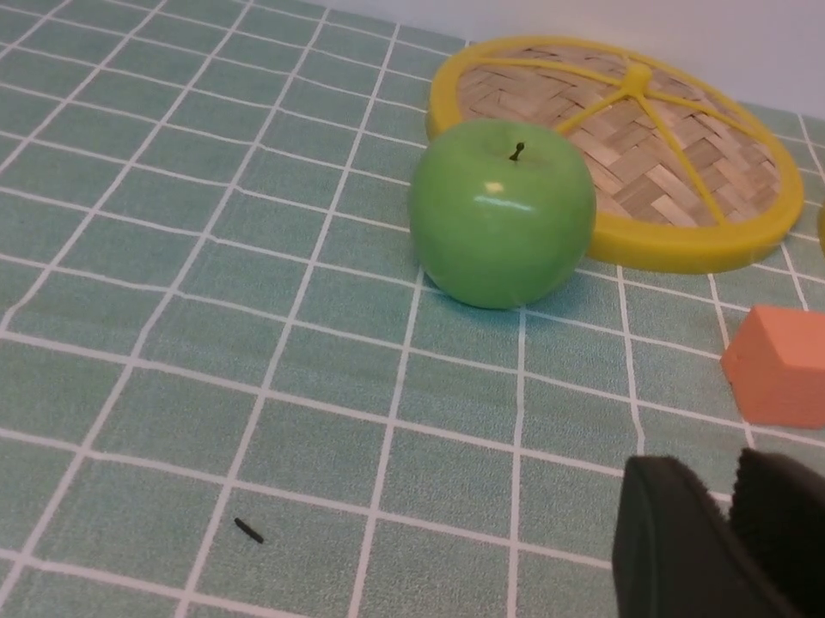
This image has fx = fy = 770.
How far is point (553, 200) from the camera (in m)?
0.298
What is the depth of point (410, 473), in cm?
26.9
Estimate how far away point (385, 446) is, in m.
0.274
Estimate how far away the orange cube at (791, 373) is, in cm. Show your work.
True size ~ 4.9 cm
Edges: (785, 426), (799, 309)
Size in pixels = sqrt((799 - 785)**2 + (426 - 309)**2) = 118 px
Depth = focal length * true size / size in pixels = 770 * 4.9 / 118 = 32.0 cm
